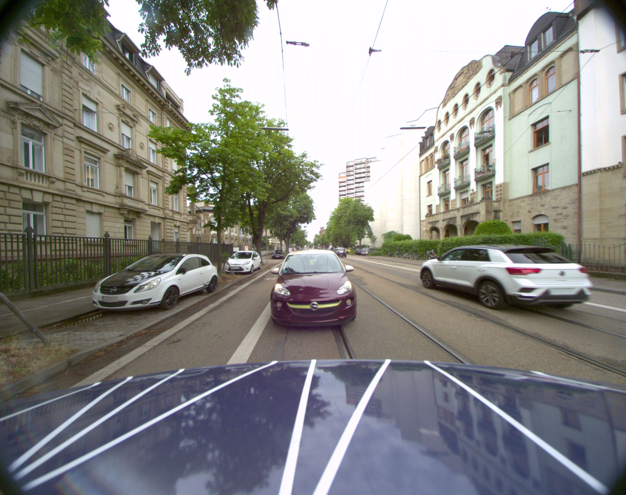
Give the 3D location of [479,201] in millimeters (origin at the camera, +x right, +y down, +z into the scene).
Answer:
(16498, -4835, 21937)

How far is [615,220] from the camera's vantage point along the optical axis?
12.6 meters

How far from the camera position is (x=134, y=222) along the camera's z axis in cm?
1844

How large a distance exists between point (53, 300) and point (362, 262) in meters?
20.9

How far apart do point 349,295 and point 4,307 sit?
943 cm

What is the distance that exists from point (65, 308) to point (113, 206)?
13692mm

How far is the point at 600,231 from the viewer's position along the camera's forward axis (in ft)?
43.0

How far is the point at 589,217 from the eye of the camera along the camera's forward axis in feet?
44.4

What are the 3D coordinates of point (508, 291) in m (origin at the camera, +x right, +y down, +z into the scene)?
(4.06, 0.86, 4.60)

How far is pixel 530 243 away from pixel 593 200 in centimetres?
427

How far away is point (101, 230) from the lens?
15458 mm

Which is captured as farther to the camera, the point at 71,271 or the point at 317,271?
the point at 71,271

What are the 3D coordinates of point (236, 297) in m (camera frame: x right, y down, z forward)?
(-2.80, 1.71, 7.94)

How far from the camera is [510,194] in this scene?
1892 centimetres

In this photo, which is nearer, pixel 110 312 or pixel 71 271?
pixel 110 312

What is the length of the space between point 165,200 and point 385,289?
917 inches

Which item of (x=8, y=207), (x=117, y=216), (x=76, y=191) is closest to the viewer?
(x=8, y=207)

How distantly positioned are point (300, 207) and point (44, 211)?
133 feet

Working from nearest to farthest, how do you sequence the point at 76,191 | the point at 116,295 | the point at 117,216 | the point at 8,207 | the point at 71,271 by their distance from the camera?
1. the point at 116,295
2. the point at 71,271
3. the point at 8,207
4. the point at 76,191
5. the point at 117,216

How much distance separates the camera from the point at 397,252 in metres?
27.7

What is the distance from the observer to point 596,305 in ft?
11.1

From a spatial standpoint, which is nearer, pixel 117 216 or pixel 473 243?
pixel 473 243

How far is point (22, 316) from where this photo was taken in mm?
5415
